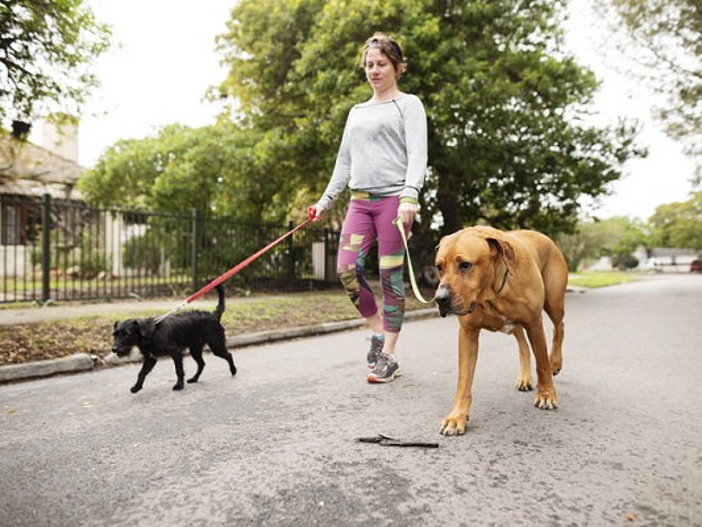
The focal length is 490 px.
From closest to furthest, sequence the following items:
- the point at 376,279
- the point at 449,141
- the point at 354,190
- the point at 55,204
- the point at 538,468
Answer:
1. the point at 538,468
2. the point at 354,190
3. the point at 55,204
4. the point at 449,141
5. the point at 376,279

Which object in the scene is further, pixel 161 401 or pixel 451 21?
pixel 451 21

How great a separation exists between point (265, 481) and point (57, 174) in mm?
20165

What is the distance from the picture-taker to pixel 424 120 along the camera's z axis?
151 inches

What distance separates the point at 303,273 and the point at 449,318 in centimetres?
603

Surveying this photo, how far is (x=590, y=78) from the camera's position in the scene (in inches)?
533

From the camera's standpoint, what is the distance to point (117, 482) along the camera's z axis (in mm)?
2046

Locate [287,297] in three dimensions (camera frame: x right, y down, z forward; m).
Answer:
(-1.43, 0.76, 11.19)

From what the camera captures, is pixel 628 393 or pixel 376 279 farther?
pixel 376 279

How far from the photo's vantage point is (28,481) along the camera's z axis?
2.08m

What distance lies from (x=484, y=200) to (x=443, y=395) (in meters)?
12.7

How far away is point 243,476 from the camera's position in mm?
2071

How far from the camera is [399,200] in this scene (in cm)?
368

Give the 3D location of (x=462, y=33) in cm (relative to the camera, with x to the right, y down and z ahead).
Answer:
(270, -553, 1183)

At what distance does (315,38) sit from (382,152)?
31.4 ft

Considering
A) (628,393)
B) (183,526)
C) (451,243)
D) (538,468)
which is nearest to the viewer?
(183,526)

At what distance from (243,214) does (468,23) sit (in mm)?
8083

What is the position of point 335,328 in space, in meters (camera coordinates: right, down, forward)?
(-0.23, 0.97, 7.32)

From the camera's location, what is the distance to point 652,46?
1467 centimetres

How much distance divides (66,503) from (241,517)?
70 cm

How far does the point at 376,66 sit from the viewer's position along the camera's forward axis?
369cm

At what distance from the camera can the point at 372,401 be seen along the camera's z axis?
125 inches

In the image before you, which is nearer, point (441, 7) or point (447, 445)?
point (447, 445)
